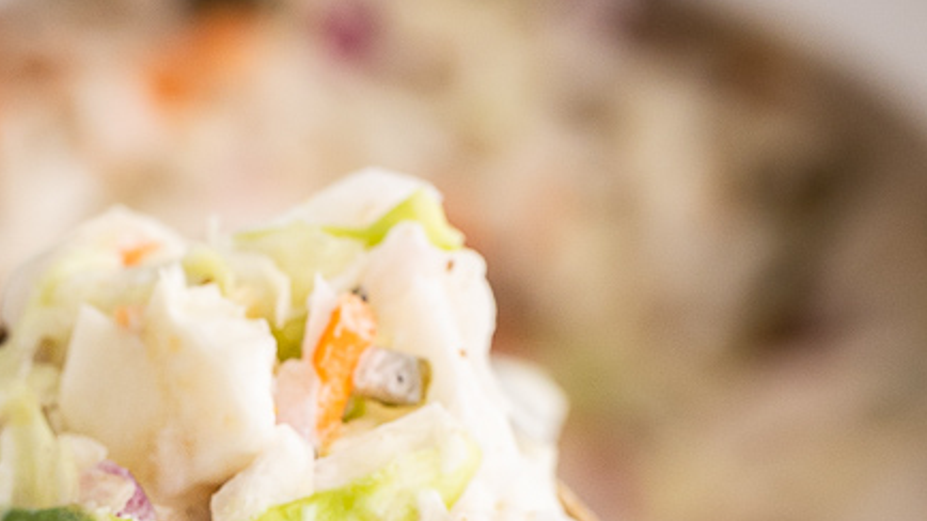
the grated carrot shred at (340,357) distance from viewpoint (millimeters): 253
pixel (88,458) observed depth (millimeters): 251
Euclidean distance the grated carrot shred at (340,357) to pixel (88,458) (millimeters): 21
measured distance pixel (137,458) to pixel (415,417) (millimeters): 21
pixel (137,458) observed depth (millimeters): 251
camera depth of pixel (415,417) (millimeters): 250
